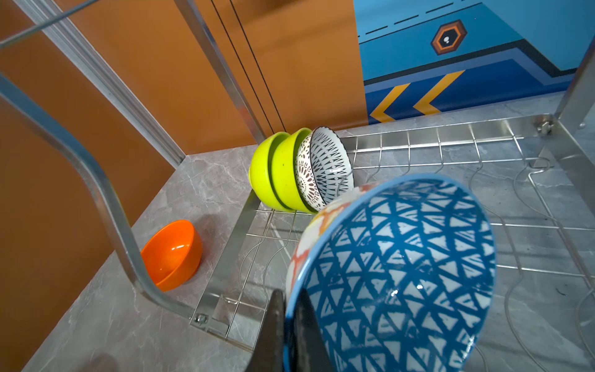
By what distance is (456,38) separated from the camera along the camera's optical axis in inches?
13.40

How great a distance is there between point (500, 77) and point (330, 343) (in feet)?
1.613

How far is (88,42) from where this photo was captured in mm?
502

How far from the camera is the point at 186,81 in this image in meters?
0.520

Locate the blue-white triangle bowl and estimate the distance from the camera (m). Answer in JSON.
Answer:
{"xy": [396, 273], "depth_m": 0.143}

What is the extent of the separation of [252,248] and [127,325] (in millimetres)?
238

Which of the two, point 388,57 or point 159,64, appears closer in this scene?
point 388,57

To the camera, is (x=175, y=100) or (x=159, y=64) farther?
(x=175, y=100)

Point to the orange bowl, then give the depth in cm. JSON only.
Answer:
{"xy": [172, 254], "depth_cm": 37.7}

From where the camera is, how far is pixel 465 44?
0.343 metres

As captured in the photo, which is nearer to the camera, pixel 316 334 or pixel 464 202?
pixel 316 334

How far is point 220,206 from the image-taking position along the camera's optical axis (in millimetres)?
457

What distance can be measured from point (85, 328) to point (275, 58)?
23.29 inches

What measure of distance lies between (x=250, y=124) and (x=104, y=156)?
46.5 centimetres

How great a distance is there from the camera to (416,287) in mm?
139

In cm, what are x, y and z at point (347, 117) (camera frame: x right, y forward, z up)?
(13.0, 48.3, 13.9)

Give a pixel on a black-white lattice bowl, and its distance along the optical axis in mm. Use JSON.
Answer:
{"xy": [328, 164], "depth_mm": 325}

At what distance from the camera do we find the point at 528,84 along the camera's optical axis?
0.360 m

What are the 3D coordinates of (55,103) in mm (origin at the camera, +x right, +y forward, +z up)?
(-535, 472, 165)

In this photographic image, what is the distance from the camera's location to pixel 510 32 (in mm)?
320
